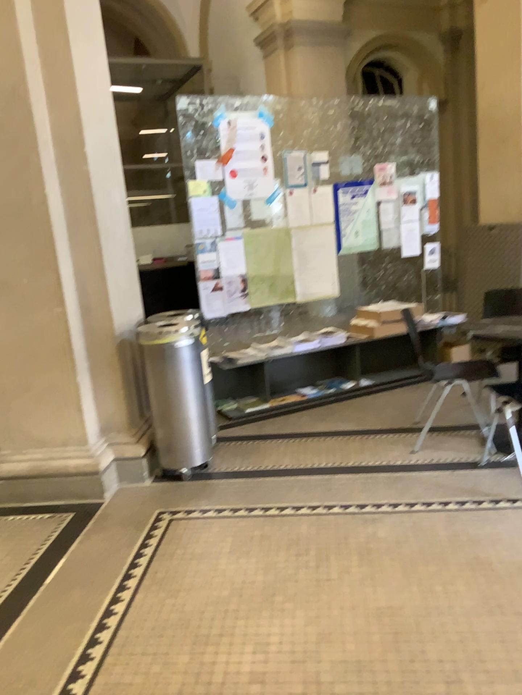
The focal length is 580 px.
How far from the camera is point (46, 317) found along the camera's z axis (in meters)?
3.16

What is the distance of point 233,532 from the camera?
273 cm

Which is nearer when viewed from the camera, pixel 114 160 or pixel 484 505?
pixel 484 505

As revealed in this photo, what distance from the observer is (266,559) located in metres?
2.48

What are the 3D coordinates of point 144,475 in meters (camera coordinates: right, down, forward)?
(-0.70, 0.77, 3.42)

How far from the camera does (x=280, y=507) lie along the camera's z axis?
9.63 feet

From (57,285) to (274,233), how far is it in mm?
2073

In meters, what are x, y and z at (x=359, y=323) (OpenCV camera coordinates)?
(0.82, -0.19, 4.89)

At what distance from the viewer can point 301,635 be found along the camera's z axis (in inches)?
79.0

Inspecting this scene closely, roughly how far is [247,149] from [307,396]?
2000 mm

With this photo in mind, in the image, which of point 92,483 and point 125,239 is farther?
point 125,239

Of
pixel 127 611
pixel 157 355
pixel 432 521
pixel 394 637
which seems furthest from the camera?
pixel 157 355

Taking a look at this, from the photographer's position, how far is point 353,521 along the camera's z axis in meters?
2.73

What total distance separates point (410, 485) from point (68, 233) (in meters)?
2.30

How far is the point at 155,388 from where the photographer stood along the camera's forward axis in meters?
3.28

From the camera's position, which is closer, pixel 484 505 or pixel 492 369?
pixel 484 505

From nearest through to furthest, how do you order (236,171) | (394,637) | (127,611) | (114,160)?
(394,637), (127,611), (114,160), (236,171)

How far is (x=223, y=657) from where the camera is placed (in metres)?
1.94

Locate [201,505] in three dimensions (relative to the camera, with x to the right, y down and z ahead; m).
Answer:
(-0.32, 0.84, 3.03)

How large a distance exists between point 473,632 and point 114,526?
5.70 feet

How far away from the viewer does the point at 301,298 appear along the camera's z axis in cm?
488

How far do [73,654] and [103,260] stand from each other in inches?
80.7

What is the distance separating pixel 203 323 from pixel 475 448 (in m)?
2.21
